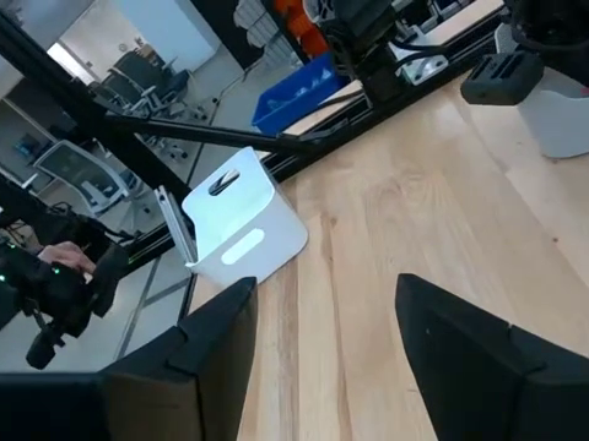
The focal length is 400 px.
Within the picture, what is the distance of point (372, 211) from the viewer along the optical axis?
1.475 ft

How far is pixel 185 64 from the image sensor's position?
4.432 m

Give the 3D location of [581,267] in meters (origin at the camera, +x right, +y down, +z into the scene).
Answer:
(0.198, 0.033, 0.275)

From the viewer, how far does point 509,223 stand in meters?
0.332

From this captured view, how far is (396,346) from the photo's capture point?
32.1cm

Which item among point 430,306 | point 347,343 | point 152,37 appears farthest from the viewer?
point 152,37

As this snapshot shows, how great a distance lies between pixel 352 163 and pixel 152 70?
422.3 cm

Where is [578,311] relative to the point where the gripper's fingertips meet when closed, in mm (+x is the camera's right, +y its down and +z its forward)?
(175, 40, 149)

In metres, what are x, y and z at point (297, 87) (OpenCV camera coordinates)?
(0.017, -0.797, 2.387)

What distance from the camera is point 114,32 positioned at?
4.069 m

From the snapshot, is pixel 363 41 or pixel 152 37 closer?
pixel 363 41

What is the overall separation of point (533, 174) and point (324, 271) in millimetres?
217

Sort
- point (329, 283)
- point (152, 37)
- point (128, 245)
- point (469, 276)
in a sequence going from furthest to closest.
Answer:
point (152, 37)
point (128, 245)
point (329, 283)
point (469, 276)

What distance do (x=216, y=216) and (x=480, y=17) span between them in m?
0.469

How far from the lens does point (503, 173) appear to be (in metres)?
0.372

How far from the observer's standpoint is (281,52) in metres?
2.574

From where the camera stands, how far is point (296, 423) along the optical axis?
1.078ft

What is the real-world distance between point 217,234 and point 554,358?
1.724 ft

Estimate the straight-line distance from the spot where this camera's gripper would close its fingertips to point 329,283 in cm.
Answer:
31.2

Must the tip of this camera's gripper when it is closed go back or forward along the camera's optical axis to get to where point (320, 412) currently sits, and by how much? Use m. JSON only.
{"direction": "forward", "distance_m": 0.213}

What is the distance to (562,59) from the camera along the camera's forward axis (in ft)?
0.994

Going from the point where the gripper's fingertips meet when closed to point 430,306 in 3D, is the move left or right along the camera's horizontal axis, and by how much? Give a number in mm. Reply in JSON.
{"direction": "right", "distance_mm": 20}

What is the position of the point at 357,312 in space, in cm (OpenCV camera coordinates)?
(5.8, 8.6, 36.8)

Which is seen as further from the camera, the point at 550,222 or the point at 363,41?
the point at 363,41

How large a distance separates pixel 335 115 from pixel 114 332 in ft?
8.248

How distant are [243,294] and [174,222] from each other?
0.562 meters

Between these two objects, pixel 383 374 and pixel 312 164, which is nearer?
pixel 383 374
